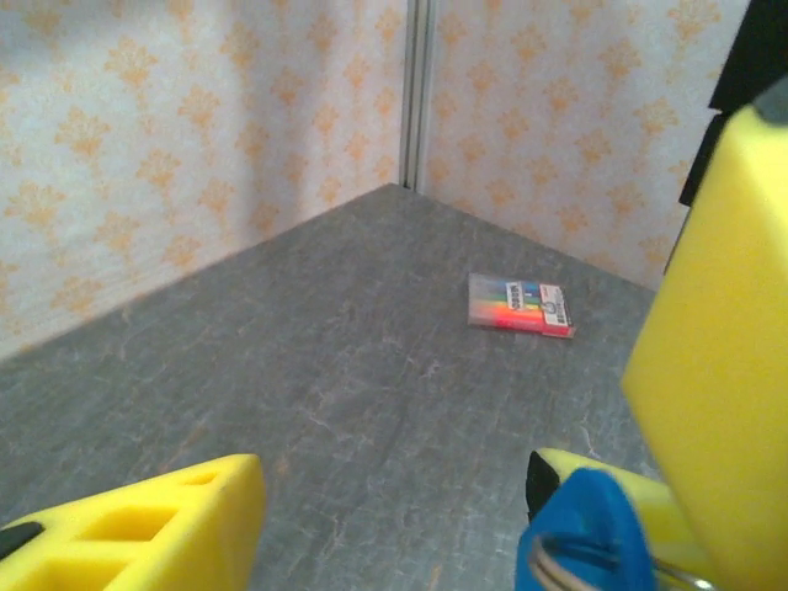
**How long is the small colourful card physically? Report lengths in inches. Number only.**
5.2

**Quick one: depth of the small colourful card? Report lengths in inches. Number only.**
25.3

